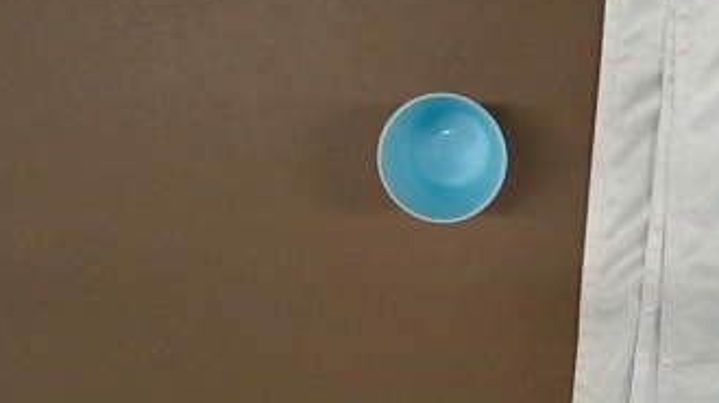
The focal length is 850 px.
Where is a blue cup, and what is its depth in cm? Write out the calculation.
Location: (443, 155)
Edge pixels: (442, 92), (442, 223)
Size in the image = 223 - 92 = 131 px
Real size ≈ 8.5 cm
Depth = focal length × real size / size in the image = 850 × 8.5 / 131 = 55.2 cm
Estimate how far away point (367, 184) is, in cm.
58.8
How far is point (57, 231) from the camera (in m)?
0.600
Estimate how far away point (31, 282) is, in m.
0.606
